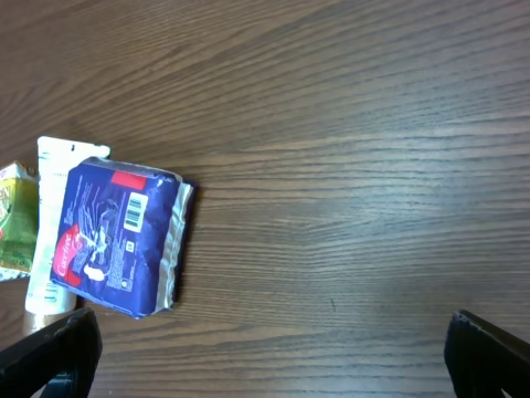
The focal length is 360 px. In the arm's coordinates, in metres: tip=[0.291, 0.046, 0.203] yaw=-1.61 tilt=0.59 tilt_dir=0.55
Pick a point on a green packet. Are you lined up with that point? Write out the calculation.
Green packet: at (4, 255)
Where the gripper would land: (363, 253)
Error right in the image ≈ -0.372 m
Error up in the image ≈ -0.016 m
Image right, in the arm's axes = (cos(yaw), sin(yaw)) = (cos(-1.61), sin(-1.61)) = (-0.039, -0.999)
Image up, in the arm's axes = (-sin(yaw), cos(yaw)) = (0.999, -0.039)
Move = error right × image right + error up × image up = -0.372 × (-0.039, -0.999) + (-0.016) × (0.999, -0.039) = (-0.001, 0.372) m
New position = tip + move = (0.291, 0.046) + (-0.001, 0.372) = (0.290, 0.418) m
Length of the move = √((-0.001)² + 0.372²) = 0.372 m
Lined up (within 0.02 m)? 0.372 ≥ 0.02, so no
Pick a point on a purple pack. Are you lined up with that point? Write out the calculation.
Purple pack: at (127, 202)
Where the gripper would land: (363, 253)
Error right in the image ≈ -0.197 m
Error up in the image ≈ 0.040 m
Image right, in the arm's axes = (cos(yaw), sin(yaw)) = (cos(-1.61), sin(-1.61)) = (-0.039, -0.999)
Image up, in the arm's axes = (-sin(yaw), cos(yaw)) = (0.999, -0.039)
Move = error right × image right + error up × image up = -0.197 × (-0.039, -0.999) + 0.040 × (0.999, -0.039) = (0.048, 0.195) m
New position = tip + move = (0.291, 0.046) + (0.048, 0.195) = (0.339, 0.241) m
Length of the move = √(0.048² + 0.195²) = 0.201 m
Lined up (within 0.02 m)? 0.201 ≥ 0.02, so no
